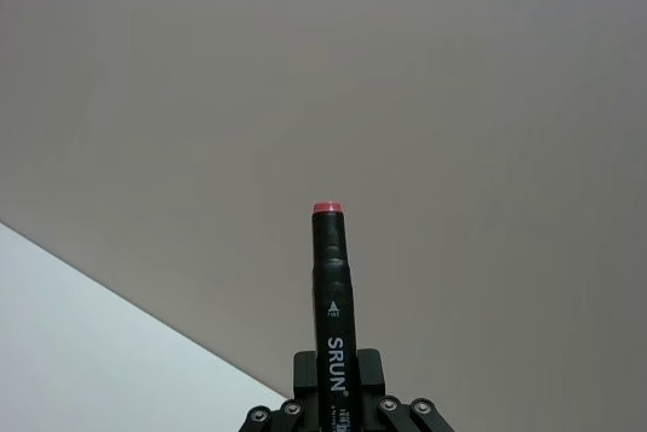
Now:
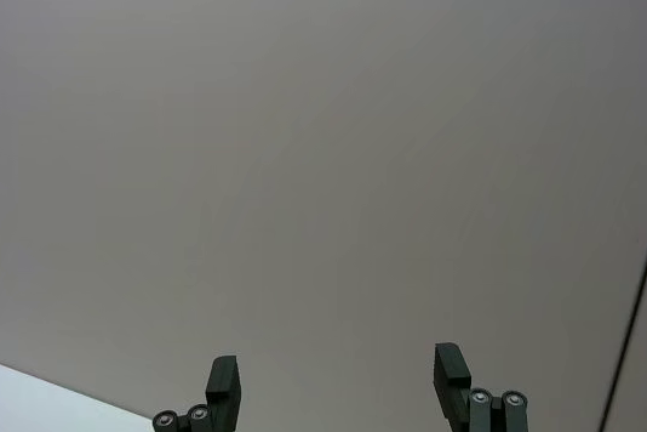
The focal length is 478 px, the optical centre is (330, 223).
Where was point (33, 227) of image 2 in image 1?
[116, 149]
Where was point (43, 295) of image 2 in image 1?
[117, 221]
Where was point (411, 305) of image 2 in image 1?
[519, 287]
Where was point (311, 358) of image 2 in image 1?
[394, 328]
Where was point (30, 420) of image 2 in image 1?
[96, 344]
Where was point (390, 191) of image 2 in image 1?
[516, 156]
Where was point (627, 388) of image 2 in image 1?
out of view
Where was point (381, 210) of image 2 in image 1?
[501, 177]
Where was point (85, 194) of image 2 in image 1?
[174, 121]
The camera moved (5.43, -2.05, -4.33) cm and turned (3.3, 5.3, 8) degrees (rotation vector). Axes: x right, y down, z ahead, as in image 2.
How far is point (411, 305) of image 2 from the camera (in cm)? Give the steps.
Same point in image 1: (519, 287)
Lens distortion: small
Corrected for the turn = (519, 287) rotated by (-3.3, -5.3, -8) degrees = (480, 289)
Disparity in x = 480 − 411 = 69 px
Pixels from centre = 480 − 330 = 150 px
Depth = (focal length × move right − pixels from centre × move ahead) ÷ disparity = (478 × 5.43 − 150 × (-4.33)) ÷ 69 = (2595.54 − (-649.5)) ÷ 69 = 3245.04 ÷ 69 = 47.0 cm
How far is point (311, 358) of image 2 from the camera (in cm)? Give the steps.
Same point in image 1: (394, 328)
Lens distortion: small
Corrected for the turn = (394, 328) rotated by (-3.3, -5.3, -8) degrees = (366, 349)
Disparity in x = 366 − 311 = 55 px
Pixels from centre = 366 − 330 = 36 px
Depth = (focal length × move right − pixels from centre × move ahead) ÷ disparity = (478 × 5.43 − 36 × (-4.33)) ÷ 55 = (2595.54 − (-155.88)) ÷ 55 = 2751.42 ÷ 55 = 50.0 cm
